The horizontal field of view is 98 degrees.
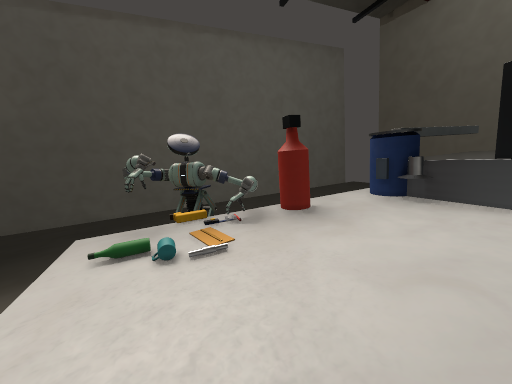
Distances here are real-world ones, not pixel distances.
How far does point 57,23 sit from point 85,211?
4099mm

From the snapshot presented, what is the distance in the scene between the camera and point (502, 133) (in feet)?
4.374

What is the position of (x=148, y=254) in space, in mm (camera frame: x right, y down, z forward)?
(-520, 302, 1077)

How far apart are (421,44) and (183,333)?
24.575 feet

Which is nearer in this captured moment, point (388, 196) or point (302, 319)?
point (302, 319)

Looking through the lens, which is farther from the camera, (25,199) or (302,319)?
(25,199)

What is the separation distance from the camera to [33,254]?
355.3cm

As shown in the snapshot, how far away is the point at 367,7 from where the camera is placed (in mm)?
5399

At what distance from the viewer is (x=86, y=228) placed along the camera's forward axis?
4.862 meters

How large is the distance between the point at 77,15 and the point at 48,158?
3.189 metres

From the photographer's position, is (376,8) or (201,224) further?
(376,8)

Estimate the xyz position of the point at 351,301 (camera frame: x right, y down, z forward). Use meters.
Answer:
(0.273, 0.313, 0.636)

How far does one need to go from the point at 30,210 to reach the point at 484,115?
32.281 ft

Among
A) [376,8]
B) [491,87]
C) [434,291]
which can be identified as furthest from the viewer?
[376,8]

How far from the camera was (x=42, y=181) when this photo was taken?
4940mm

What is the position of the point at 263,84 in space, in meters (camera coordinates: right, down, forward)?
(0.229, -3.288, 6.813)

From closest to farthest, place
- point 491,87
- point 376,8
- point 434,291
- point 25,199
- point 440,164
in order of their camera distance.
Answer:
point 434,291 < point 440,164 < point 491,87 < point 25,199 < point 376,8

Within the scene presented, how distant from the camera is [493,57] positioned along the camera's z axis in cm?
432.0

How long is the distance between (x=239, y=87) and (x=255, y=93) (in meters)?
0.524

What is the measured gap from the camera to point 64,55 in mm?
4849

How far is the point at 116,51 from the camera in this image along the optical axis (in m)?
5.219

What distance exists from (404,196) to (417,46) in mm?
5771

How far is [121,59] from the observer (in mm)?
5276
